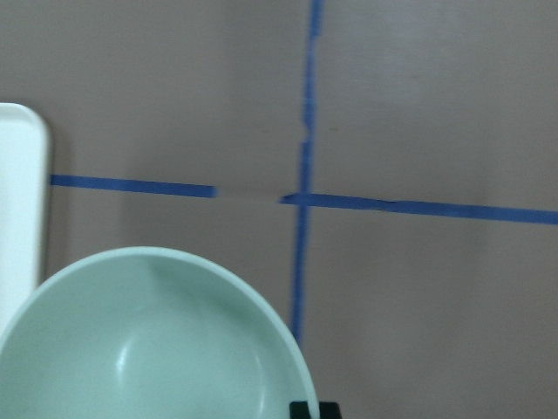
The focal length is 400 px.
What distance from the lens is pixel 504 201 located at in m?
0.297

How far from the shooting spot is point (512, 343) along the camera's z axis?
11.48 inches

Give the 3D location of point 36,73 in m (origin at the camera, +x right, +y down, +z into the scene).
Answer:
(-0.214, -0.118, 0.352)

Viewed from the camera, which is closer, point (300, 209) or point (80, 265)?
point (80, 265)

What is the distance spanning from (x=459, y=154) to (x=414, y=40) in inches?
3.71

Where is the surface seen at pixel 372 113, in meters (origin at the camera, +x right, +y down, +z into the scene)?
(0.072, -0.073, 0.312)

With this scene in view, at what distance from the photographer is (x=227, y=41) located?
330 millimetres

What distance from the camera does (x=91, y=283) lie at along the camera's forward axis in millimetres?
194

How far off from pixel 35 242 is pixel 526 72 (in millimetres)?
414

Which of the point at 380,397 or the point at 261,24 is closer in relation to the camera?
the point at 380,397

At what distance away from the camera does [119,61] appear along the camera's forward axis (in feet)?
1.123

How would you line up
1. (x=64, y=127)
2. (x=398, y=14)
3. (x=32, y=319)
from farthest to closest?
(x=64, y=127)
(x=398, y=14)
(x=32, y=319)

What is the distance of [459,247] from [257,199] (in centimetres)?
15.7

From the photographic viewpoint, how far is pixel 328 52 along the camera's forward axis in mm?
319

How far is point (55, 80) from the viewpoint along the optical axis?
35.0 cm

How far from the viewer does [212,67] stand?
0.331 metres

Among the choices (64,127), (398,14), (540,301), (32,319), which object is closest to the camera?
(32,319)

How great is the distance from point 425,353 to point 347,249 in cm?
9.5

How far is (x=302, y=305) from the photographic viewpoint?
31.3 cm

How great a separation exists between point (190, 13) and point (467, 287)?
30.9cm

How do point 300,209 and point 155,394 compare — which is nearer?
point 155,394

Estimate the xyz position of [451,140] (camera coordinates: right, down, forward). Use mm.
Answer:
(129, -51, 304)

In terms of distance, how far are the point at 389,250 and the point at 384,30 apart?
171 mm
